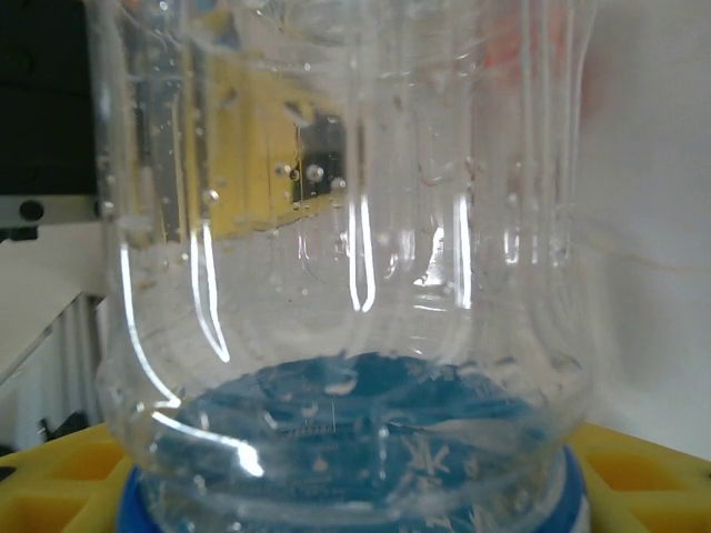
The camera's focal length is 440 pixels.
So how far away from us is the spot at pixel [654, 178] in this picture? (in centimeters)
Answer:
Estimated at 27.1 centimeters.
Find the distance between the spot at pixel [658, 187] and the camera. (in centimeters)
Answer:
Close to 26.8 centimeters.
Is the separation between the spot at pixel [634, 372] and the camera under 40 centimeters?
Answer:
Yes.
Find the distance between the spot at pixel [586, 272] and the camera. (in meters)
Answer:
It's roughly 0.266 meters from the lens.
